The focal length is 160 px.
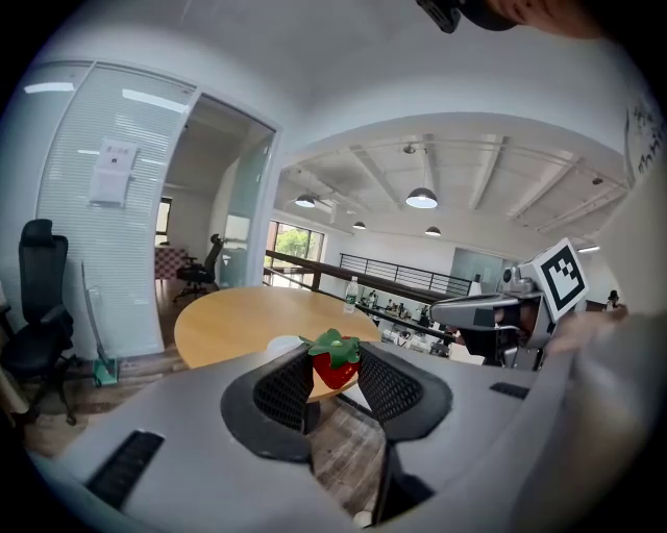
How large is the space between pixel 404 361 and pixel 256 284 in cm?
175.8

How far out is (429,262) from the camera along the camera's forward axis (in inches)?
218.80

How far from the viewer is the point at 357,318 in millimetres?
888

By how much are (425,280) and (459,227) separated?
239.7 cm

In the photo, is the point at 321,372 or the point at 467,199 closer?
the point at 321,372

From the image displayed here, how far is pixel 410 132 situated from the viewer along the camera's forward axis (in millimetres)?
950

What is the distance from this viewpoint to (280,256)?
163.3cm

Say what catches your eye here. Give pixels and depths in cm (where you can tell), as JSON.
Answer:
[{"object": "plate", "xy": [282, 344]}, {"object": "red toy strawberry", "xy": [336, 367], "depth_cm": 10.0}]

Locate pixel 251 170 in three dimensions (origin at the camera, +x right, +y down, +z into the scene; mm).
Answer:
(-979, -1142, 1576)

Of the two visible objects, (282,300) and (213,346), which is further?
(282,300)

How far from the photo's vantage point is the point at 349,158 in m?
3.38

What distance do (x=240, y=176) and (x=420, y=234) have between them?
237.35 inches

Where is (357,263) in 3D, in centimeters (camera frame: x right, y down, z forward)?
(108.5, -9.8, 711.1)

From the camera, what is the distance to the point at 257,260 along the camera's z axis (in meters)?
1.55

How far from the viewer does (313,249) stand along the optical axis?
689.9cm

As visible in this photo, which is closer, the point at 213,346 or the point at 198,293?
the point at 213,346

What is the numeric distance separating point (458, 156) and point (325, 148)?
321.9 cm

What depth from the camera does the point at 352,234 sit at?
726.3 cm
